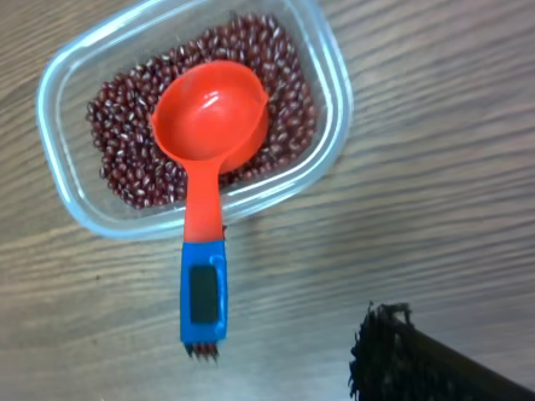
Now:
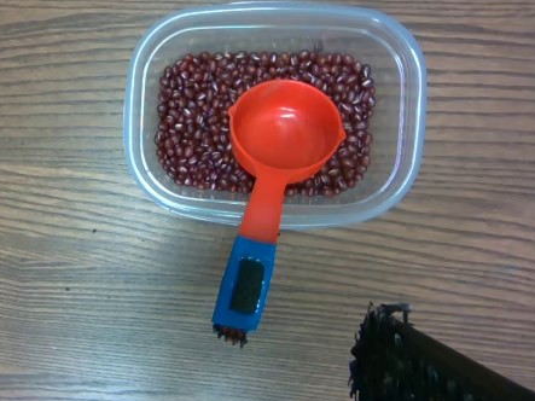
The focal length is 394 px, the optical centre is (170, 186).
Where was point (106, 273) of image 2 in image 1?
[123, 315]
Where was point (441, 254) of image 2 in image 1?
[461, 177]
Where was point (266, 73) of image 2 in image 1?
[183, 67]
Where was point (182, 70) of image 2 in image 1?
[104, 100]
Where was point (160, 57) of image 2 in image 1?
[69, 99]
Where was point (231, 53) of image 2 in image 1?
[141, 64]
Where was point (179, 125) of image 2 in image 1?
[121, 151]
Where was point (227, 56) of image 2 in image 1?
[139, 68]
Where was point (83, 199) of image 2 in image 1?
[79, 252]
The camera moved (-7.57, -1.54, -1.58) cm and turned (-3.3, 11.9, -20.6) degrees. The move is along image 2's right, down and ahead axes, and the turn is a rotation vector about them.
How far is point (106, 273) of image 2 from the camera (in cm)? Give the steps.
Match in image 1: (123, 315)
Lens distortion: small
With the camera's turn undone = (123, 315) rotated by (3.3, -11.9, 20.6) degrees = (-1, 257)
Disparity in x = -1 - 106 = -107 px
Pixels from centre = -1 - 170 = -171 px
Depth = (focal length * move right - pixels from centre * move ahead) / disparity = (394 * (-7.57) - (-171) * (-1.58)) / (-107) = (-2982.58 - 270.18) / (-107) = -3252.76 / (-107) = 30.4 cm
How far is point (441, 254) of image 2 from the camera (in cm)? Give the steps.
Match in image 1: (461, 177)
Lens distortion: small
With the camera's turn undone = (461, 177) rotated by (3.3, -11.9, 20.6) degrees = (341, 234)
Disparity in x = 341 - 441 = -100 px
Pixels from centre = 341 - 170 = 171 px
Depth = (focal length * move right - pixels from centre * move ahead) / disparity = (394 * (-7.57) - 171 * (-1.58)) / (-100) = (-2982.58 - (-270.18)) / (-100) = -2712.4 / (-100) = 27.1 cm
